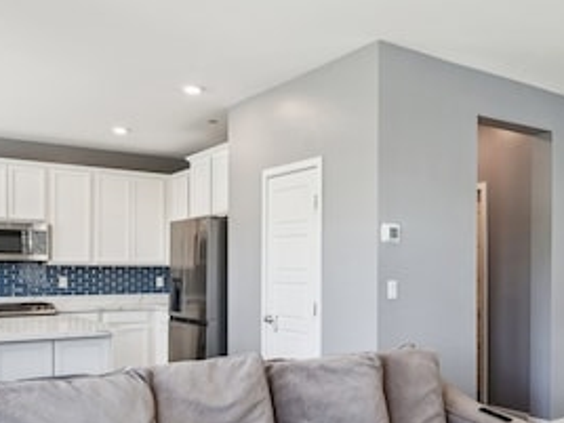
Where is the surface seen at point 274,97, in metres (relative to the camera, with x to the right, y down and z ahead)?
(-0.02, -0.83, 4.89)

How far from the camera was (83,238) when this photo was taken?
7.11 meters

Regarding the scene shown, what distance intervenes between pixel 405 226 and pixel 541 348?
5.78 ft

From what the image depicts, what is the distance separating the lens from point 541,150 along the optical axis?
482 centimetres

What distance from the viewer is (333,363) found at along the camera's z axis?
8.17 feet

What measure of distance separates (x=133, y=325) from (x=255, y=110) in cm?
304

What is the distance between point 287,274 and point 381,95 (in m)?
1.46

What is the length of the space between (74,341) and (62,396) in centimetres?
225

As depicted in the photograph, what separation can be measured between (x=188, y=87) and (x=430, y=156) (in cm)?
201

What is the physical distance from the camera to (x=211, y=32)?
3896 mm

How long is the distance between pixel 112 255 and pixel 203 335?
2153mm

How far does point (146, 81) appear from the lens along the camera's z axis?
4.93 m

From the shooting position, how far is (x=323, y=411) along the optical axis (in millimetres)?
2344

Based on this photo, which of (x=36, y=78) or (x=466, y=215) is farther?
(x=36, y=78)

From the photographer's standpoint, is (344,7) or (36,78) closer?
(344,7)

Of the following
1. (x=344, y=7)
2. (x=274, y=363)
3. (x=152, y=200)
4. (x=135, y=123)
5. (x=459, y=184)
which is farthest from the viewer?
(x=152, y=200)

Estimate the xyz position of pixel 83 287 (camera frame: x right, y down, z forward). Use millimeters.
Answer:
(-2175, 885, 7413)

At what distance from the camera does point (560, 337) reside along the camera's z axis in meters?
4.61

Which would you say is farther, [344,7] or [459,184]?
[459,184]

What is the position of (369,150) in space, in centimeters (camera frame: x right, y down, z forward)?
(55, -36, 384)

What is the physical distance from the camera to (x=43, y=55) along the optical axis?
14.7ft

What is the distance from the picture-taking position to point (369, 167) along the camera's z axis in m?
3.83

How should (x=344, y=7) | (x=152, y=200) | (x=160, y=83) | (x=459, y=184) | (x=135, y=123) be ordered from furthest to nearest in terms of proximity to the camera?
(x=152, y=200)
(x=135, y=123)
(x=160, y=83)
(x=459, y=184)
(x=344, y=7)
